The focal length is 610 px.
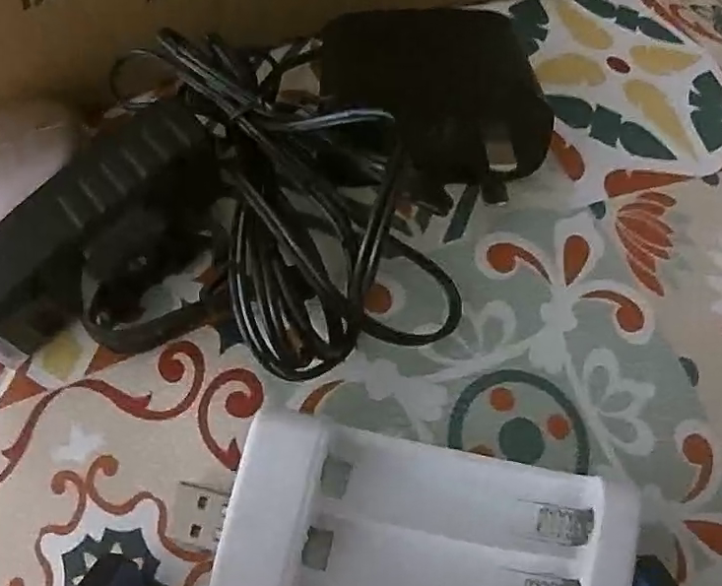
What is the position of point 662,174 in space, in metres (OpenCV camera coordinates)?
(0.085, -0.037, 0.156)

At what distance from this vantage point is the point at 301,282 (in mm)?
124

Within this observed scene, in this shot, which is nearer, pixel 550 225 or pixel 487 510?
pixel 487 510

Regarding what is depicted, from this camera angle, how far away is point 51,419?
0.413 feet

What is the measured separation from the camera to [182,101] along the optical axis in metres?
0.134

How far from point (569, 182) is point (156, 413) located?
0.388 feet

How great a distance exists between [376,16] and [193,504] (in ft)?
0.420

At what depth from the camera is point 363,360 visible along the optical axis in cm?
13.0

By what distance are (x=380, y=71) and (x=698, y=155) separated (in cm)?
10.0

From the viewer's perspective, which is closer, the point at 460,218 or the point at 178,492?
the point at 178,492

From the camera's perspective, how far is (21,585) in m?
0.107

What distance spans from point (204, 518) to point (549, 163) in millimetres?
124

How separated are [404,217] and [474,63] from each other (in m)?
0.042

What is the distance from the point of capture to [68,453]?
0.122 m

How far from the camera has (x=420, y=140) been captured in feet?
0.449

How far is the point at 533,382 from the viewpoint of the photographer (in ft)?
0.416

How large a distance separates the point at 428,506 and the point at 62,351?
0.307 feet

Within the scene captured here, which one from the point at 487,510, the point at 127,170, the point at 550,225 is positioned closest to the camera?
the point at 487,510

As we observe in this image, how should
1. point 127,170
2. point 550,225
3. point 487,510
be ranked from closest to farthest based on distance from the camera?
point 487,510, point 127,170, point 550,225

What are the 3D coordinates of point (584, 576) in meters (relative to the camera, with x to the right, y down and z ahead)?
(0.040, 0.050, 0.094)

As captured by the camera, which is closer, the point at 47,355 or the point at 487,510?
the point at 487,510

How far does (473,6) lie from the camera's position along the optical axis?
0.638ft

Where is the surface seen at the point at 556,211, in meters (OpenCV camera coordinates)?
(0.049, -0.022, 0.149)
